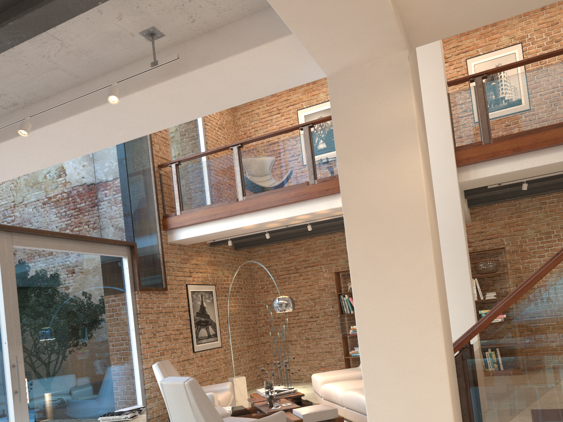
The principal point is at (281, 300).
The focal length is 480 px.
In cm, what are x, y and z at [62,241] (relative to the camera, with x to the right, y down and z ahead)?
(-273, -74, 600)

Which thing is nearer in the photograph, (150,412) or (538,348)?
(538,348)

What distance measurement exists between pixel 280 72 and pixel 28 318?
4.25m

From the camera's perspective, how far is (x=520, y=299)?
8.36m

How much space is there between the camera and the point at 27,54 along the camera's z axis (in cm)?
265

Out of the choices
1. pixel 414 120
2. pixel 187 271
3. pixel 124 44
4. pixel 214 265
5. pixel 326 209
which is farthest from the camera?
pixel 214 265

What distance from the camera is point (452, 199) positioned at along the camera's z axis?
19.5 ft

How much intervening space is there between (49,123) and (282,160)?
424 cm

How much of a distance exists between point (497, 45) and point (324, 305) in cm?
562

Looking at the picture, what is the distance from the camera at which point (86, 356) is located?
244 inches

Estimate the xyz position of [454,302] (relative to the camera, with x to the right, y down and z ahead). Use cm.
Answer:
(215, 3, 594)

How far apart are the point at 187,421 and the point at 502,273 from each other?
6.50m

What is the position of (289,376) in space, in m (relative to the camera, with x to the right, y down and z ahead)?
(0.17, 1.62, 10.18)

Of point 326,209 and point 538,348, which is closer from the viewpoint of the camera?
point 538,348

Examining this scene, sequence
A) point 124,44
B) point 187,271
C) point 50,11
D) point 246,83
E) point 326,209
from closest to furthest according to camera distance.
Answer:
1. point 50,11
2. point 124,44
3. point 246,83
4. point 326,209
5. point 187,271

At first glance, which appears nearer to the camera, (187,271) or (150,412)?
(150,412)

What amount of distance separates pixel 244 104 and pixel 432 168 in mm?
5876

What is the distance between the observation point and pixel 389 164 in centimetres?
254

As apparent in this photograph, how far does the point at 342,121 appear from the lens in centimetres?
264

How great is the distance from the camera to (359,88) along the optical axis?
8.53ft

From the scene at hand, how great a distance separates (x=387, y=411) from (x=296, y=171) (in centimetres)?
501

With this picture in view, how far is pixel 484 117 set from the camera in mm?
5852

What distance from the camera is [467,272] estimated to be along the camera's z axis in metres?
5.87
